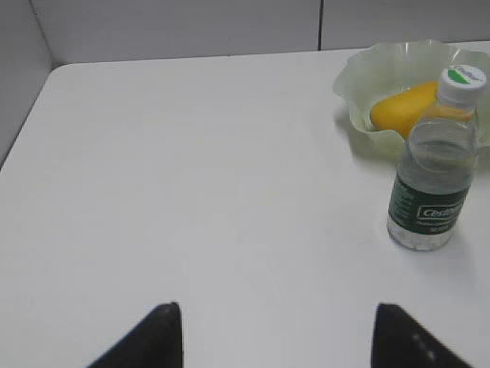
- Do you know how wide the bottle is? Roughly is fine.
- My estimate is 6cm.
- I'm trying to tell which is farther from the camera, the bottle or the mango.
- The mango sits farther back.
